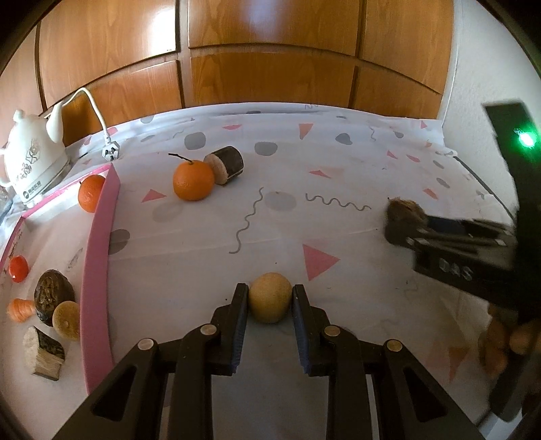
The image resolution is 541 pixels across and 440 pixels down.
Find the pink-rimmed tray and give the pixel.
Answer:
(98,257)

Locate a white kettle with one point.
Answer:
[32, 158]

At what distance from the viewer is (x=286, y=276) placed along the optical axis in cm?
13.4

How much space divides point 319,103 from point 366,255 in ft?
1.343

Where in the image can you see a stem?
(181,157)

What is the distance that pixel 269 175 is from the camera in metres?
0.219

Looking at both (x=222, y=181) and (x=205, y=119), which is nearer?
(x=222, y=181)

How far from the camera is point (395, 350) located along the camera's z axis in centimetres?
5.9

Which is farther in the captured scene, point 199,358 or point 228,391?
point 228,391

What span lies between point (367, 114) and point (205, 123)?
38.0 cm

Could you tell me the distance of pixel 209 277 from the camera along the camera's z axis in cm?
12.9

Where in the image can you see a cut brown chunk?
(44, 350)

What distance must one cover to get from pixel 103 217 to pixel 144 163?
124 mm

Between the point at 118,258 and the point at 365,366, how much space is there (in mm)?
172

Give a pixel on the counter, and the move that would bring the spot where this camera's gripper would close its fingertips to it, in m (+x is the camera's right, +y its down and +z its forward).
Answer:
(355,237), offset (0.072, -0.033, 0.031)

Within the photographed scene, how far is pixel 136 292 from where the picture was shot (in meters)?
0.114

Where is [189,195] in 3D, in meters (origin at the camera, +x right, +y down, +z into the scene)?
(-0.070, -0.035, 0.174)

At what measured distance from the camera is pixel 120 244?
14.0cm

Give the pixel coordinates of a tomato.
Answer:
(17,268)

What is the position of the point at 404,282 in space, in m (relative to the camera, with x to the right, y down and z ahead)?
(0.104, 0.036, 0.131)

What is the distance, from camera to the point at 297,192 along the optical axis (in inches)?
7.88

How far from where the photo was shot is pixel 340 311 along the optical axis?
11.6 cm

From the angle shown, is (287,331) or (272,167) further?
(272,167)
